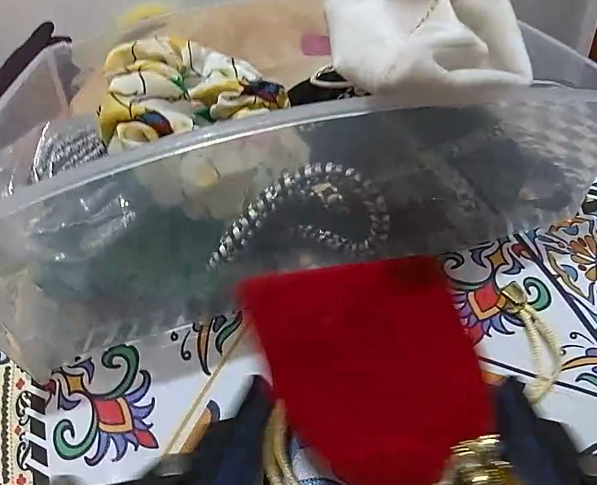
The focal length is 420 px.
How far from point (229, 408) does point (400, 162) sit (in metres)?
0.092

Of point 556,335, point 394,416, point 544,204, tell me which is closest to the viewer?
point 394,416

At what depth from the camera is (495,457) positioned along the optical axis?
0.088 meters

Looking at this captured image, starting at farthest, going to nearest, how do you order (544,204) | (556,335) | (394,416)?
1. (544,204)
2. (556,335)
3. (394,416)

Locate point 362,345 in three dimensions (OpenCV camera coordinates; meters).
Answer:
(0.019, 0.032, 0.124)

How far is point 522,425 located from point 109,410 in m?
0.128

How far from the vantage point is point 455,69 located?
0.100 meters

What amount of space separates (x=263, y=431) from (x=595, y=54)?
2.504m

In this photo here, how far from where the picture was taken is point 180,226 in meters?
0.112

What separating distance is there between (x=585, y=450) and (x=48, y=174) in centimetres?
19.7

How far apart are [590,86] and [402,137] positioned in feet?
0.358

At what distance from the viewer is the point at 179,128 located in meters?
0.121

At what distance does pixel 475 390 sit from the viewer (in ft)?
0.358

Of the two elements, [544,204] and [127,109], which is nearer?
[127,109]

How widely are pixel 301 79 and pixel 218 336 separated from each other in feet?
0.569

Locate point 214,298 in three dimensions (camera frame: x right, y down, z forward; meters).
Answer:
(-0.029, 0.019, 0.140)

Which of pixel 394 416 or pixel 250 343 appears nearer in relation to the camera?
pixel 394 416

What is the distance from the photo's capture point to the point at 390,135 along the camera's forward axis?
10.8cm

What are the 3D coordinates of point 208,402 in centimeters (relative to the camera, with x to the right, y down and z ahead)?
(-3.1, 5.1, 12.7)

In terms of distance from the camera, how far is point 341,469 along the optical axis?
4.09 inches

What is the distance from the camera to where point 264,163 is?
0.343 ft

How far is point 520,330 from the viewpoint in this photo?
132 mm

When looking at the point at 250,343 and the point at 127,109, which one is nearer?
the point at 127,109
